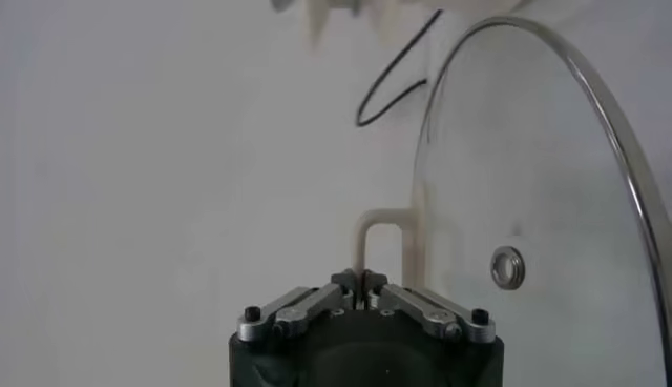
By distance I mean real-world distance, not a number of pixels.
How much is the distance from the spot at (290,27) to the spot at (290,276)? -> 418 millimeters
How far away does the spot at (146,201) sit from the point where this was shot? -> 570 millimeters
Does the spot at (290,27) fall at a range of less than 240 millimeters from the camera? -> No
